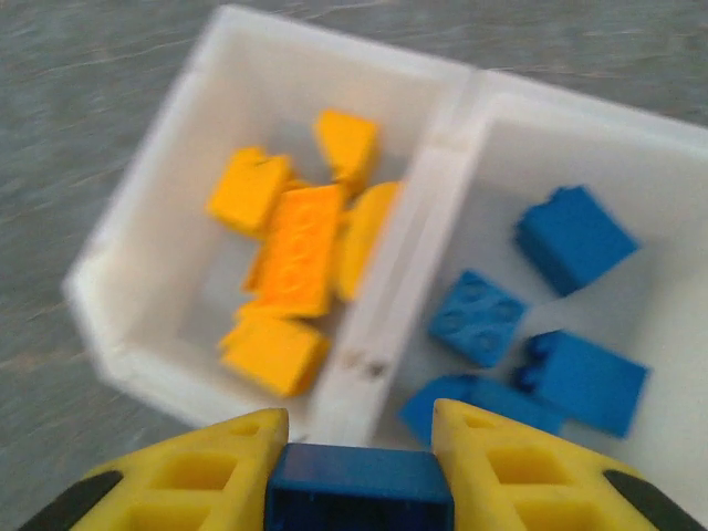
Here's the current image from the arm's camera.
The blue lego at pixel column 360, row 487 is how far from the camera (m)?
About 0.072 metres from the camera.
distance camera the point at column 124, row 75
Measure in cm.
I'd estimate 29.3 centimetres.
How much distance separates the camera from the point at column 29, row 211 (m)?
The camera is 0.275 metres from the point at column 29, row 211.
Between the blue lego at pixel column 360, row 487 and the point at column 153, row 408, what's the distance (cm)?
I get 20.2 centimetres.
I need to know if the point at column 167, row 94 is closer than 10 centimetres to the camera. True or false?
False
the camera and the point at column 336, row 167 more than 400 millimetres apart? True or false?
False
